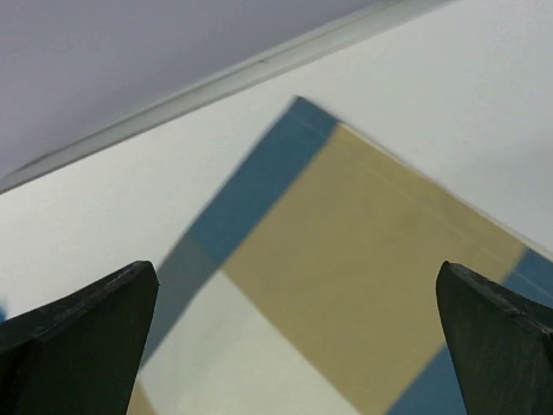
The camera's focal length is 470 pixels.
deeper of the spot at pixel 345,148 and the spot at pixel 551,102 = spot at pixel 345,148
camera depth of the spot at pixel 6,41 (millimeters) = 481
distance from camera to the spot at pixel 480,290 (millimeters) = 112
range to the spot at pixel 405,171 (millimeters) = 386
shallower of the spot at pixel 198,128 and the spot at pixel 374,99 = spot at pixel 374,99
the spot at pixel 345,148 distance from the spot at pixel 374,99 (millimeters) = 53
